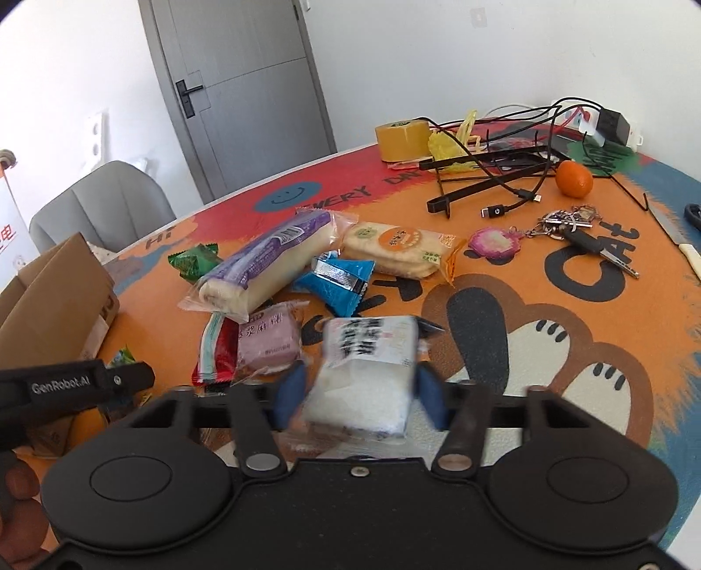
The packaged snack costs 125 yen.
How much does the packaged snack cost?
125 yen
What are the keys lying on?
The keys are lying on the painted tabletop.
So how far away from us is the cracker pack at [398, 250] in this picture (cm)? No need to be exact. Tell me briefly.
22 centimetres or so.
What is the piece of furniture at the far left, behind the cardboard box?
It is a grey chair with a rounded back.
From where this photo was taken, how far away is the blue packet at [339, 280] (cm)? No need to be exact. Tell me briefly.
21 centimetres.
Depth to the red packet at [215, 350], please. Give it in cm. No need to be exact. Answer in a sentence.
The camera is 19 centimetres from the red packet at [215, 350].
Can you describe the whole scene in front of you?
I see a brightly painted table holding several wrapped snacks, a bunch of keys, a tangle of black cables and a small orange fruit. My dark gripper reaches in from the bottom of the view. Behind the table are white walls and a grey door.
